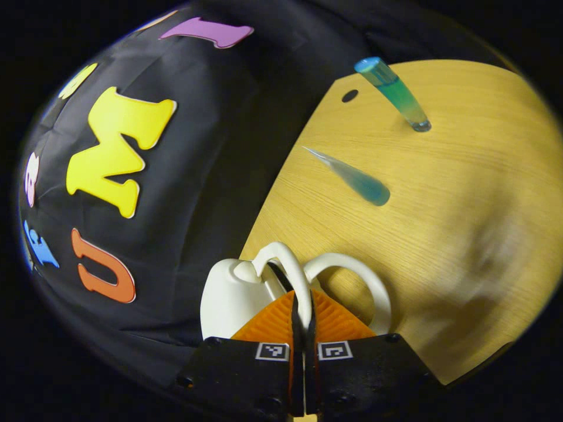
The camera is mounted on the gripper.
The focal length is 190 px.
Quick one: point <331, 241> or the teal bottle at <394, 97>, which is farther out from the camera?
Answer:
point <331, 241>
